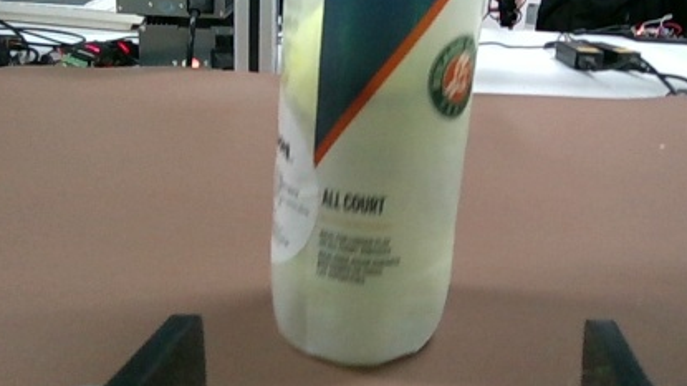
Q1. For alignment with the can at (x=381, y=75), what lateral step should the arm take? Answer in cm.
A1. 0.8 left

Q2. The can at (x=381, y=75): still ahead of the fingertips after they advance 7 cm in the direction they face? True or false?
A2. false

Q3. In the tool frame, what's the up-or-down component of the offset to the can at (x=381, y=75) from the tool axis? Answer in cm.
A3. 7.1 up

